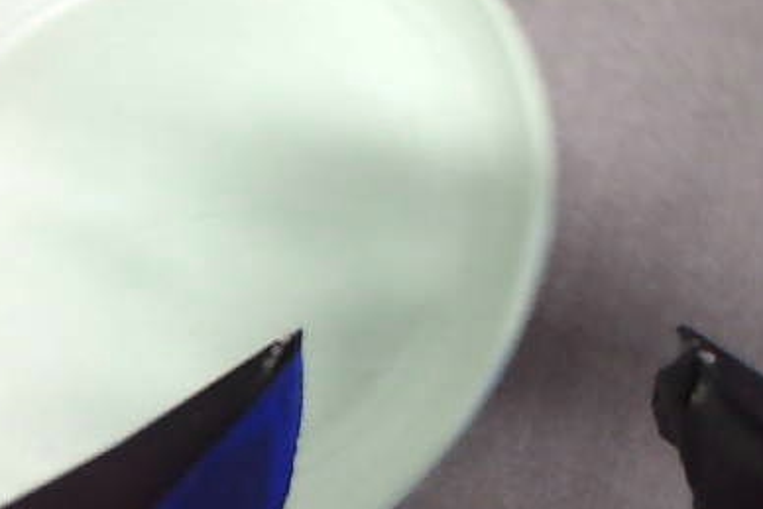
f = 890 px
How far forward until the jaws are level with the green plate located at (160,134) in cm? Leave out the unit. 13.0
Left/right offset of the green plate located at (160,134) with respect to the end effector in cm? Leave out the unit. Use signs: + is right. -9.3
